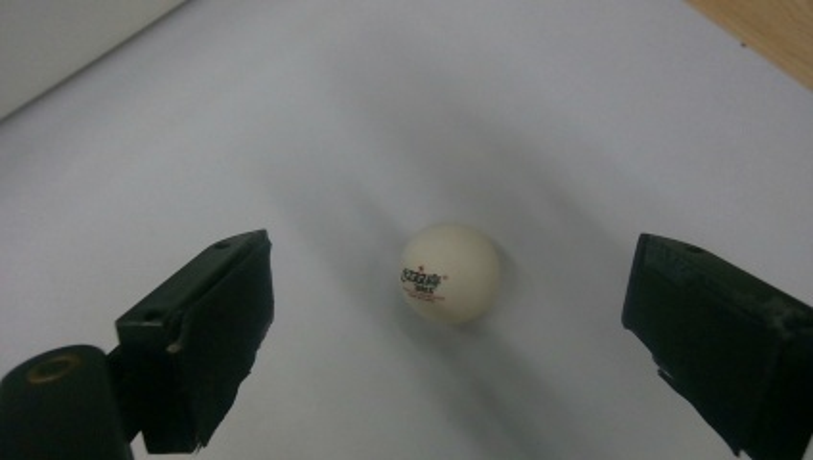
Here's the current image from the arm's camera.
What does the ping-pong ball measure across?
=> 1.4 in
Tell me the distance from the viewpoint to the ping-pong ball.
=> 5.9 in
